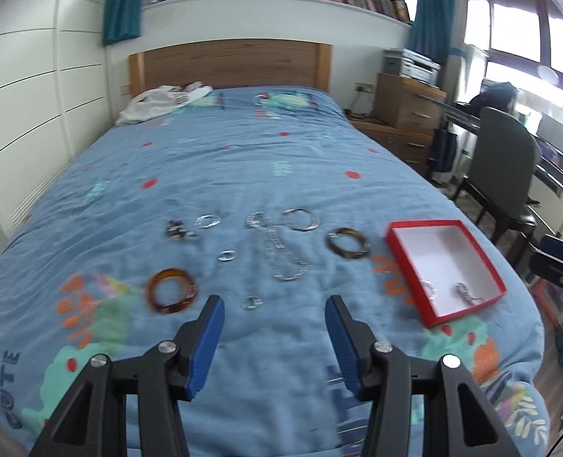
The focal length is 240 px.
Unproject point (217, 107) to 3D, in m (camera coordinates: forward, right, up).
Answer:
(1.263, -0.372, 0.716)

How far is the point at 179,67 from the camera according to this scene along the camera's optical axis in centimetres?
140.7

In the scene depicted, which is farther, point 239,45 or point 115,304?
point 239,45

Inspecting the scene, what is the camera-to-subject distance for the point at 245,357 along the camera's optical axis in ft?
0.86

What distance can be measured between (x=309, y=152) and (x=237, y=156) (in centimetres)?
24.1

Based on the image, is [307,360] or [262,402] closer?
[262,402]

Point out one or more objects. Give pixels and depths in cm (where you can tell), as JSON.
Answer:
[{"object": "red box", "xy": [424, 223], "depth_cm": 43.7}, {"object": "watch", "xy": [466, 293], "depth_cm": 33.6}, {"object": "dark bangle", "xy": [347, 243]}, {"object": "twisted silver ring", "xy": [429, 289]}, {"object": "chain necklace", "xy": [278, 251]}, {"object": "amber bangle", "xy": [170, 291]}]

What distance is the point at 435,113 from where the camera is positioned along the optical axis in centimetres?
155.6

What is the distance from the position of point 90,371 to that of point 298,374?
0.808 feet

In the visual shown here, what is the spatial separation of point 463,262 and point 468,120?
1272 millimetres

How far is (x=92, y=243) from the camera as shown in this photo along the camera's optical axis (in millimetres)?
370

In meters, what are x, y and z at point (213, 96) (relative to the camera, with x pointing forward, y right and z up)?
(1.315, -0.418, 0.833)

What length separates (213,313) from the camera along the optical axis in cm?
10.0

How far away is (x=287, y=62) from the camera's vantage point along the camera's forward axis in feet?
5.00

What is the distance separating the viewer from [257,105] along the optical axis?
129.4 cm

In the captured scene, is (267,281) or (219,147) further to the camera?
(219,147)

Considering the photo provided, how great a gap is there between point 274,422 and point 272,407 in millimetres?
19

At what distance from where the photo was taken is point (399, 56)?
1384mm
